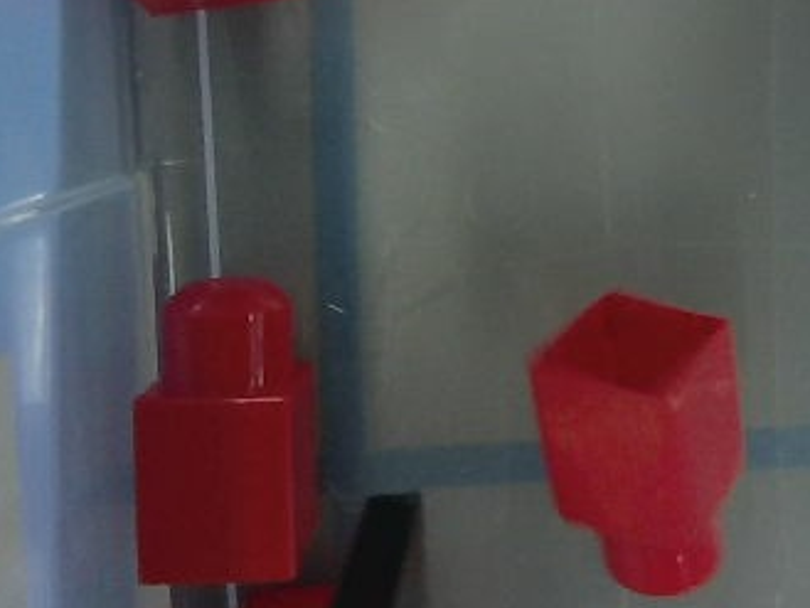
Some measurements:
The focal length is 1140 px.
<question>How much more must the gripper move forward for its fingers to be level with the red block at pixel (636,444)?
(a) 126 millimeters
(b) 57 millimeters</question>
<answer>b</answer>
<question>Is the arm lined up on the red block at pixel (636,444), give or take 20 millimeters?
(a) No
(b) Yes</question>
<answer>b</answer>
